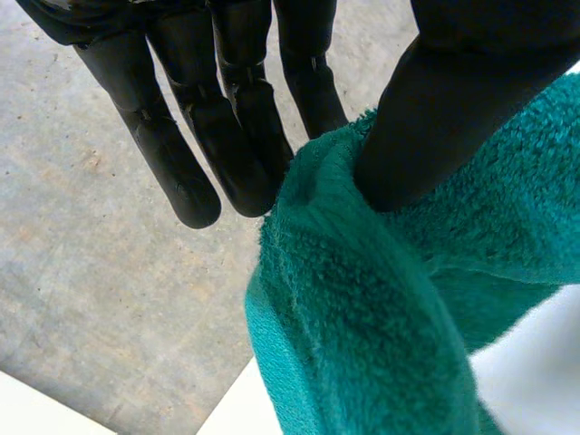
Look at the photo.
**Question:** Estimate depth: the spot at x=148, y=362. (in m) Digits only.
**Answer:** 0.586

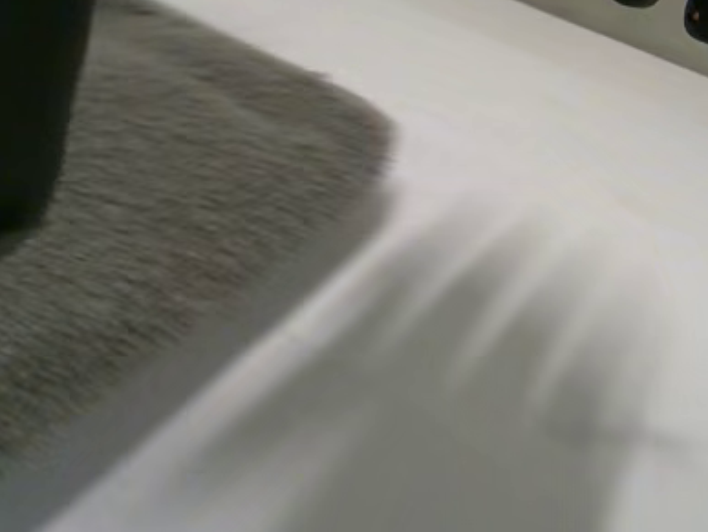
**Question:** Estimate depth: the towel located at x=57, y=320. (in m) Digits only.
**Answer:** 0.205

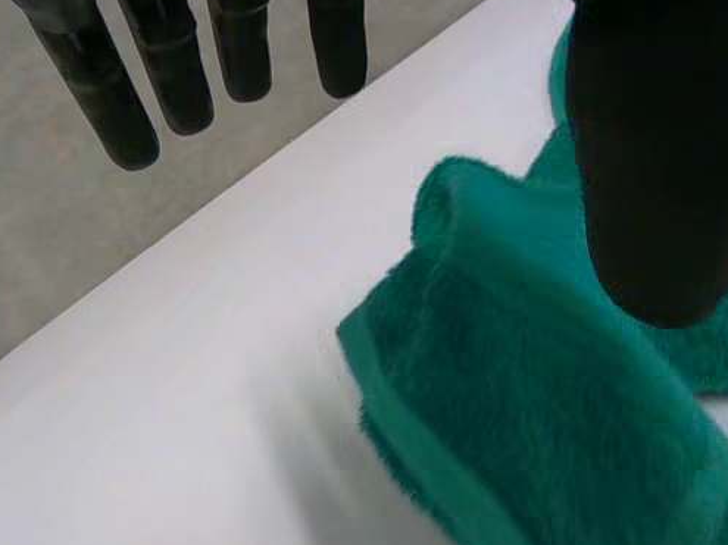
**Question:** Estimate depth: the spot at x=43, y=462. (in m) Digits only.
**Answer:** 0.400

